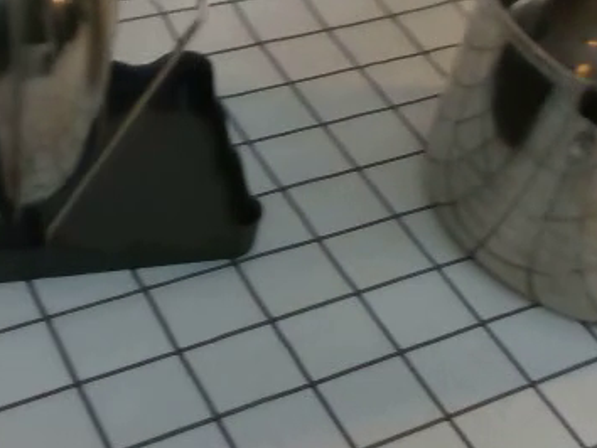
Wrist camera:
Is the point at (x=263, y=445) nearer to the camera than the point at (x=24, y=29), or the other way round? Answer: point at (x=24, y=29)
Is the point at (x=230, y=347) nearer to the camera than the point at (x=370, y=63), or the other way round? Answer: point at (x=230, y=347)
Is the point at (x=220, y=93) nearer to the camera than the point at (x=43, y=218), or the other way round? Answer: point at (x=43, y=218)
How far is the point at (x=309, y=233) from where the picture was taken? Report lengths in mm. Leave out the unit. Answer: 528
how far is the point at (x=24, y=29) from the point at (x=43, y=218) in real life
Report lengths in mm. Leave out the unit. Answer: 136
